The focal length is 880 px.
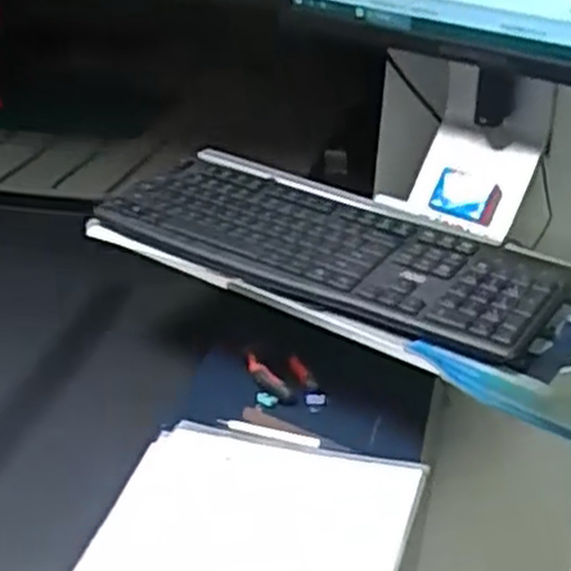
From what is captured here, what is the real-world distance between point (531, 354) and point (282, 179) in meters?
0.36

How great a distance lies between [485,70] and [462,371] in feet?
0.96

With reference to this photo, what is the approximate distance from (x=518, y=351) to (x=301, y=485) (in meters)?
0.22

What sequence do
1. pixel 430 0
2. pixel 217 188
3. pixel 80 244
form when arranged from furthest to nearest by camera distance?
pixel 80 244
pixel 217 188
pixel 430 0

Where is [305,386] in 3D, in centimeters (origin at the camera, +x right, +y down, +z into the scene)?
(1.9, 9.3, 79.6)

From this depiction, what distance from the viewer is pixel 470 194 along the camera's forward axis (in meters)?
0.87

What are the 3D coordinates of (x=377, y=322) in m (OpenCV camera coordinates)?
(0.076, 0.030, 0.712)

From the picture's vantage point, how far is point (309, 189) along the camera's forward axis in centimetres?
89.5

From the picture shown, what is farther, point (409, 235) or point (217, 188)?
point (217, 188)

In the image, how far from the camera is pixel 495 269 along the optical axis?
72.5 centimetres

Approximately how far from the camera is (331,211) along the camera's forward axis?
0.85 metres

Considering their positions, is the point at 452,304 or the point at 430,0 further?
the point at 430,0

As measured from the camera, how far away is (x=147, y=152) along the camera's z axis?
1.29m

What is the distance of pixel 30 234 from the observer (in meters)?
1.18

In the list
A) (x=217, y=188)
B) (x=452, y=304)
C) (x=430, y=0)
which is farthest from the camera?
(x=217, y=188)

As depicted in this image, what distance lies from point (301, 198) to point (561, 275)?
0.27m

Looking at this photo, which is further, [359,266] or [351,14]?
[351,14]

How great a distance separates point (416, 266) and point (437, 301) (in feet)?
0.17

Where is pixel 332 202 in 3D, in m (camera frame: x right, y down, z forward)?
(0.047, -0.079, 0.861)

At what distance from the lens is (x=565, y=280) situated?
71.8cm

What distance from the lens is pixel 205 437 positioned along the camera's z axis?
0.74 meters

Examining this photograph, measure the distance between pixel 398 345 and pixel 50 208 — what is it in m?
0.66

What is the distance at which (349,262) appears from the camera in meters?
0.77
